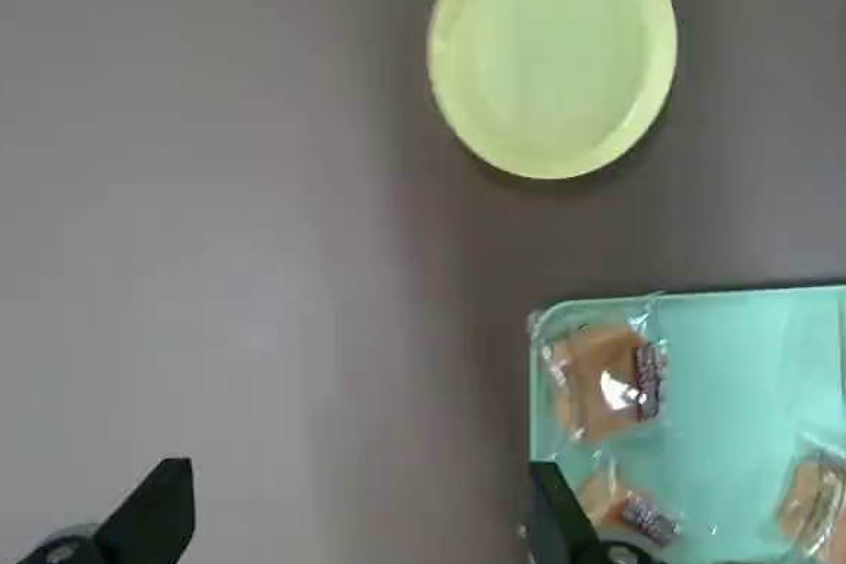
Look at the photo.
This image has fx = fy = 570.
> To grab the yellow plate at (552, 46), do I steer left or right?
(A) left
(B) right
(B)
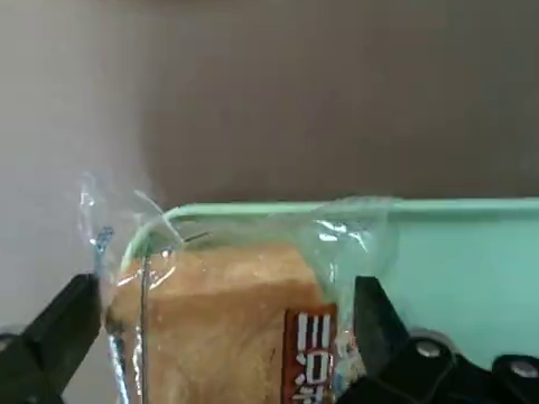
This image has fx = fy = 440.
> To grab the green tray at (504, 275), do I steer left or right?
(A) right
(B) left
(A)
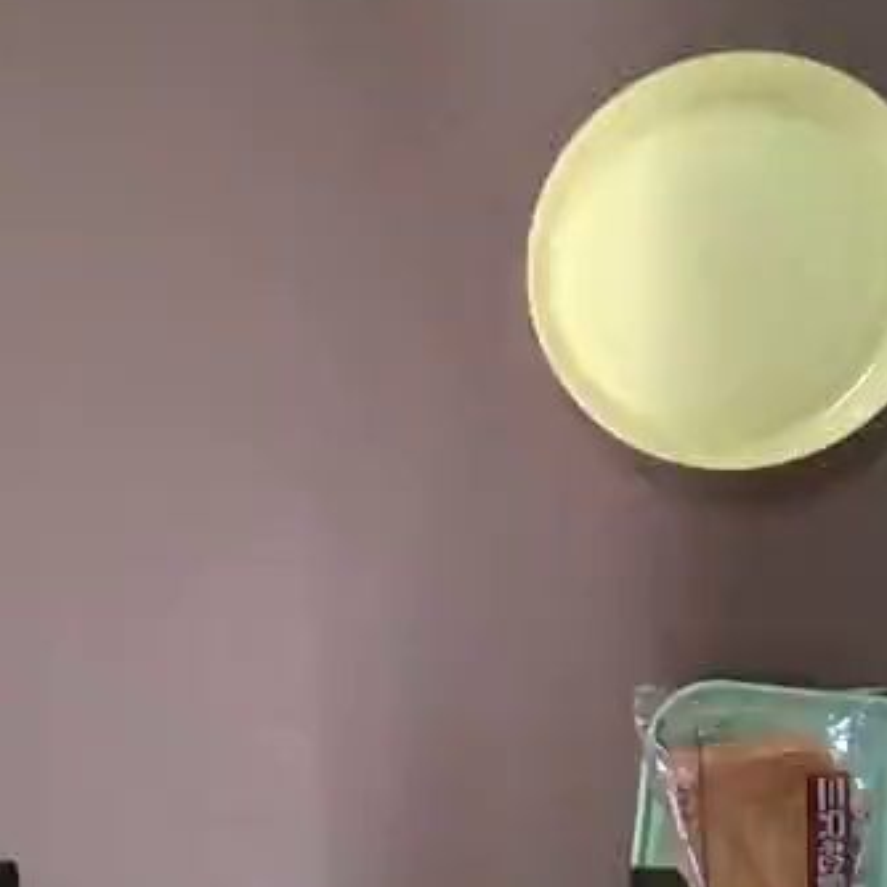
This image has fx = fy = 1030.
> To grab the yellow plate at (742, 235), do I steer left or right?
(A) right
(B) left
(A)
